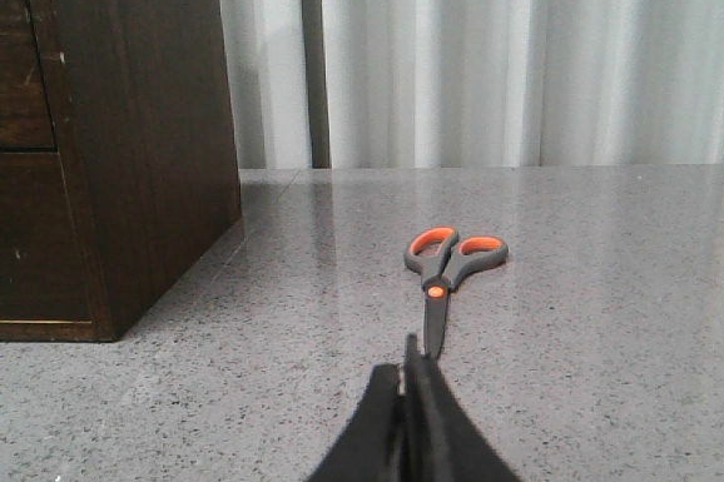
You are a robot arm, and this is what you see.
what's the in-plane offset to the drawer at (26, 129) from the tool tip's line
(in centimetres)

Left 19.5 centimetres; up 1.1 centimetres.

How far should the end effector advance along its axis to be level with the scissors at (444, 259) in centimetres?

33.0 centimetres.

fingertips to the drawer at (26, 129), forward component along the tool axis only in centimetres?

22.1 centimetres.

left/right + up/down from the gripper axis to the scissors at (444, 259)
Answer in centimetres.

Right 3.0 centimetres; down 10.5 centimetres.

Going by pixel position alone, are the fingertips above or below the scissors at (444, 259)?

Below.

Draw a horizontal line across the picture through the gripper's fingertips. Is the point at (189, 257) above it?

Yes.

